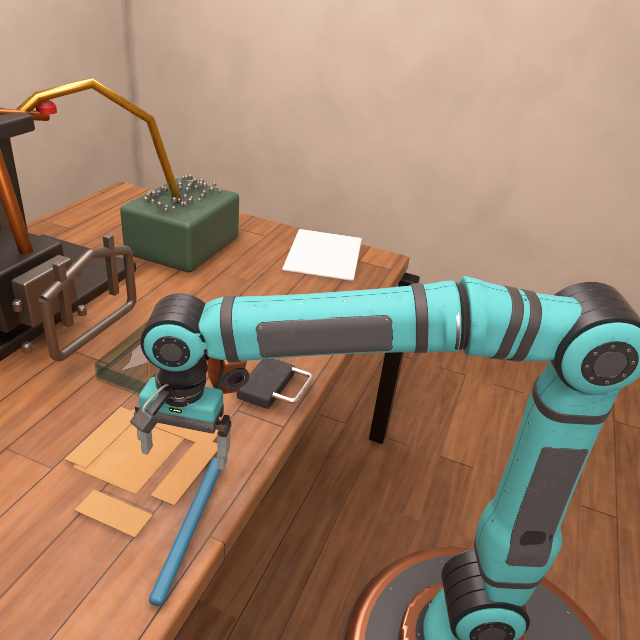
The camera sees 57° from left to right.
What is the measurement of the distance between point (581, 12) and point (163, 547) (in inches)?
97.61

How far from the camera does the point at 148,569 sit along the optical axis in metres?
0.941

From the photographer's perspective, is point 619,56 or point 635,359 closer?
point 635,359

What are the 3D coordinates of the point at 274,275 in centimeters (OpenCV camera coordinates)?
(-13.6, -13.3, 177.3)

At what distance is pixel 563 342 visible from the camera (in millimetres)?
739

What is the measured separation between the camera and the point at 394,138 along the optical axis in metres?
2.884

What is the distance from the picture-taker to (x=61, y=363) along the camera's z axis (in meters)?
1.342

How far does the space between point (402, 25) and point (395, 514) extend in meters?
2.062

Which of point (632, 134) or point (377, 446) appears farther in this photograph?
point (632, 134)

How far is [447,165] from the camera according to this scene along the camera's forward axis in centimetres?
285.0

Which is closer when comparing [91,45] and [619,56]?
[619,56]

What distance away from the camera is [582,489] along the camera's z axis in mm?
2222

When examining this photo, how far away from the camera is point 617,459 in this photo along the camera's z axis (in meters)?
2.375

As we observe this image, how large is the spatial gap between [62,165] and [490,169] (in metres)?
2.105

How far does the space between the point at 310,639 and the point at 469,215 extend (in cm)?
204.4

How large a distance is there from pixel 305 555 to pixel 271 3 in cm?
242.5

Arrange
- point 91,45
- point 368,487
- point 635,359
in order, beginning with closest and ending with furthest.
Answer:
point 635,359
point 368,487
point 91,45

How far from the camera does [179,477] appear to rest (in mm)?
1094

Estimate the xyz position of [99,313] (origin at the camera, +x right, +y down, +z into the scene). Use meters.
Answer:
(-0.565, -0.017, 1.521)

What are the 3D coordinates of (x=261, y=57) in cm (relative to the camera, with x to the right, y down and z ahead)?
(-29.0, -130.0, 294.0)

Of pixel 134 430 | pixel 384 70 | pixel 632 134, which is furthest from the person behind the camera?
pixel 384 70

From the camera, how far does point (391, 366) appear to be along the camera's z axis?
2117mm

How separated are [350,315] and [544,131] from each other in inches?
89.05
